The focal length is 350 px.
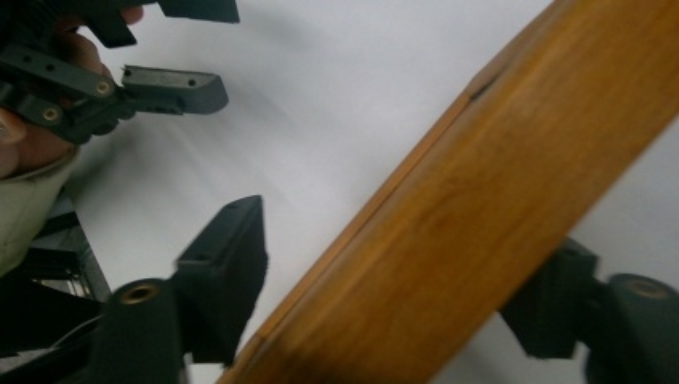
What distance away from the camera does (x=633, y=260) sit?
0.434ft

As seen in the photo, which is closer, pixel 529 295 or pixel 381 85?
pixel 529 295

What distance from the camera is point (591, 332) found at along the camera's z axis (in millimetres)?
66

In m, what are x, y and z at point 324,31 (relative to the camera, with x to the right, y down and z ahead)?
(-0.009, -0.103, 0.223)

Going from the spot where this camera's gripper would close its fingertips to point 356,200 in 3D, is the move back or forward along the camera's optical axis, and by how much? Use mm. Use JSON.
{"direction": "forward", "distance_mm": 73}

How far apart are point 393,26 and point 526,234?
176 mm

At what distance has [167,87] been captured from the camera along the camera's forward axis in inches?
5.92

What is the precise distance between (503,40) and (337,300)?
168mm

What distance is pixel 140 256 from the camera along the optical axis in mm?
237

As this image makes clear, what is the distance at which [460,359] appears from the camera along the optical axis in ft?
0.485

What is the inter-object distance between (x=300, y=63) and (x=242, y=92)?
0.151ft

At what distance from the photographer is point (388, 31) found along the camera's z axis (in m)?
0.204

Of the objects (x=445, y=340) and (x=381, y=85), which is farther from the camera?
(x=381, y=85)

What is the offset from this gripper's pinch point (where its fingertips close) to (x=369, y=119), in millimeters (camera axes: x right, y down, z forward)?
(8, -47, 82)

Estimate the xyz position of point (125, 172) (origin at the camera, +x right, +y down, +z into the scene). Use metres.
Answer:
(-0.163, -0.015, 0.265)

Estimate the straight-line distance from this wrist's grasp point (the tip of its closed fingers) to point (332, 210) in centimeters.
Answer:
7.8

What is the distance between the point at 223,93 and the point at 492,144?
138mm

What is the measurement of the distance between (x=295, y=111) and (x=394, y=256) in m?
0.170

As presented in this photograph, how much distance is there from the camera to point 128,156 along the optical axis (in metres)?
0.268

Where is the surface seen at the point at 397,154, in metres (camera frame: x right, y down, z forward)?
(0.031, -0.019, 0.182)

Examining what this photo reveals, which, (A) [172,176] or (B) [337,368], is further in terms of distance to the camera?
(A) [172,176]

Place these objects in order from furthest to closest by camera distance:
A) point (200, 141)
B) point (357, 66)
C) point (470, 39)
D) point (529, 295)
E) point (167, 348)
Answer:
point (200, 141)
point (357, 66)
point (470, 39)
point (529, 295)
point (167, 348)

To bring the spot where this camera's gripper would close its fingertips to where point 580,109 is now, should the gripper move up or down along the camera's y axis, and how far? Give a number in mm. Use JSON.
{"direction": "up", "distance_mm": 20}

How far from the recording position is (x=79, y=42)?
0.642 feet

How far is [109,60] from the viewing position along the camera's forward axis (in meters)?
0.312

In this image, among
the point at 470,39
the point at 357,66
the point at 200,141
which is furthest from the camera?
the point at 200,141
